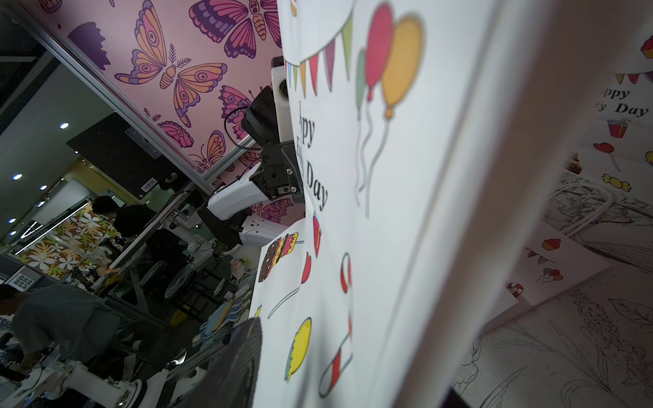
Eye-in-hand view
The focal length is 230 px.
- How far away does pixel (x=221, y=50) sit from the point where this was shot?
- Pixel (x=221, y=50) is at a depth of 61.9 cm.
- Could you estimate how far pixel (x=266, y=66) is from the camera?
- The range from the camera to pixel (x=266, y=66) is 64.9 cm.
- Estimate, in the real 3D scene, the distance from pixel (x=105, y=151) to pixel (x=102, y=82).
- The actual distance between pixel (x=105, y=151) and pixel (x=102, y=82) is close to 20.4 cm.
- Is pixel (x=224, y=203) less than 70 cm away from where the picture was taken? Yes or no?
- Yes
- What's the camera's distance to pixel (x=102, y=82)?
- Along the camera's viewing axis, pixel (x=102, y=82) is 59.7 cm out.
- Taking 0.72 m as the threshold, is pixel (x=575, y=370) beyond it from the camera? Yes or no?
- No
